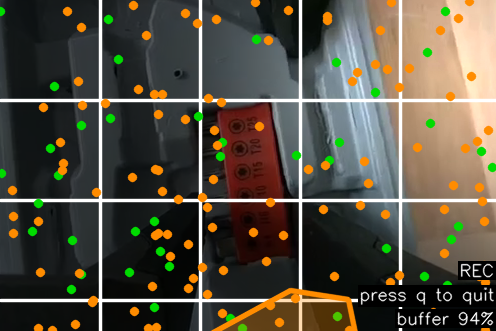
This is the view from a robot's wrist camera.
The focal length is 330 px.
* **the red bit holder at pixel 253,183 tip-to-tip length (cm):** 5
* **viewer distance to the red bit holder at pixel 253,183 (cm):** 10
